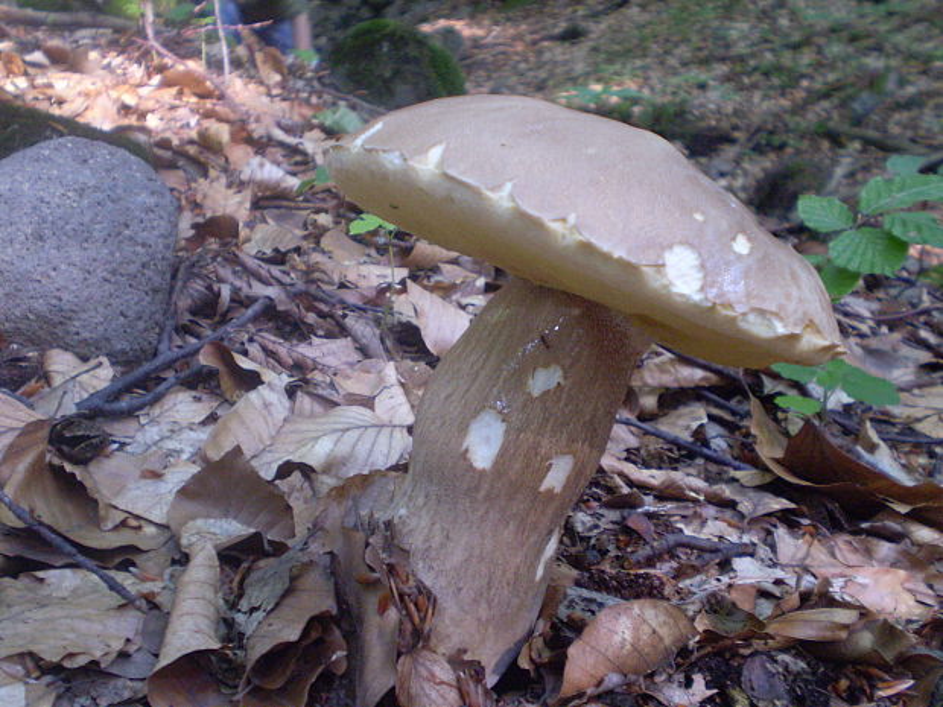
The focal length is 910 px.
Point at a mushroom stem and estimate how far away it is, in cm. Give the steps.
Position in the image: (508, 459)
Edges: (444, 654), (563, 292)
Apparent size = sqrt((563 - 444)^2 + (654 - 292)^2) = 381 px
Physical size ≈ 11.9 cm
Depth = focal length * physical size / apparent size = 910 * 11.9 / 381 = 28.4 cm
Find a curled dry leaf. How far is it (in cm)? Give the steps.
Position in the image: (338, 444)
Edges: (259, 456), (409, 440)
Apparent size = sqrt((409 - 259)^2 + (456 - 440)^2) = 151 px
Physical size ≈ 6.0 cm
Depth = focal length * physical size / apparent size = 910 * 6.0 / 151 = 36.2 cm
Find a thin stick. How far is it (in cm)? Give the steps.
Position in the image: (168, 359)
Edges: (78, 409), (271, 301)
Apparent size = sqrt((271 - 78)^2 + (409 - 301)^2) = 221 px
Physical size ≈ 9.1 cm
Depth = focal length * physical size / apparent size = 910 * 9.1 / 221 = 37.5 cm
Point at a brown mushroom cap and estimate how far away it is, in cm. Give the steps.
Position in the image: (593, 219)
Edges: (365, 128), (835, 324)
Apparent size = sqrt((835 - 365)^2 + (324 - 128)^2) = 509 px
Physical size ≈ 13.2 cm
Depth = focal length * physical size / apparent size = 910 * 13.2 / 509 = 23.6 cm
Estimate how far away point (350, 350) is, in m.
0.45
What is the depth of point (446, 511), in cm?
28.4
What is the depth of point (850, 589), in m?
0.34
